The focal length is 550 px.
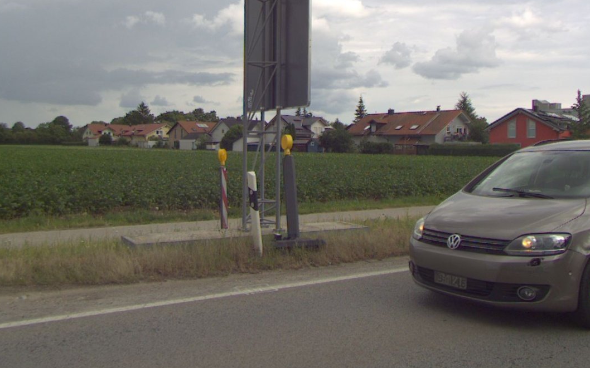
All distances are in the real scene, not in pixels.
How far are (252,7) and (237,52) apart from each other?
0.75m

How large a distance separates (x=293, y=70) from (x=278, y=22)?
87cm

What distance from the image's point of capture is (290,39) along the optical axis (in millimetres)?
7774

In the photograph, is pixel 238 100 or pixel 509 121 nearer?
pixel 238 100

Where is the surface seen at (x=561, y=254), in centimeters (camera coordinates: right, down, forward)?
(223, 56, 485)

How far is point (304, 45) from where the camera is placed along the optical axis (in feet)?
24.6

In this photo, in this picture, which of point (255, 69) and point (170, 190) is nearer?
point (255, 69)

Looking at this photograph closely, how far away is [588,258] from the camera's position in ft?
16.1

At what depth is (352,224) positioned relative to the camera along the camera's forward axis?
28.3ft

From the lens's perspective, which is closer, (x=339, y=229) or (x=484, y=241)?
(x=484, y=241)

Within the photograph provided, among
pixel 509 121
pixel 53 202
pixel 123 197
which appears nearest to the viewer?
pixel 53 202

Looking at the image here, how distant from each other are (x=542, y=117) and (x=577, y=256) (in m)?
67.8

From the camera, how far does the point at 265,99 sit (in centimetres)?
845

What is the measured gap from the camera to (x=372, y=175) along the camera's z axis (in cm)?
1787

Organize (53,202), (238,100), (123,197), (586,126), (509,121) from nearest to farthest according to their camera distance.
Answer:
(238,100) < (53,202) < (123,197) < (586,126) < (509,121)

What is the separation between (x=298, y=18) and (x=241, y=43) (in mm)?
1799

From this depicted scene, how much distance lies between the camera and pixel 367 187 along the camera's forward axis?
57.4 feet

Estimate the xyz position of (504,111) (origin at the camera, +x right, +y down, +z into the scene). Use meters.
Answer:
(26.21, -8.92, 70.06)

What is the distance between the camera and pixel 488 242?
5.30 metres

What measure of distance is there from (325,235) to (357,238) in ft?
1.49

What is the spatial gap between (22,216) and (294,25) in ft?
24.0

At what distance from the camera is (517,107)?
6902 centimetres

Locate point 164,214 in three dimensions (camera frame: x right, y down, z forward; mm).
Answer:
(-3066, 678, 12789)
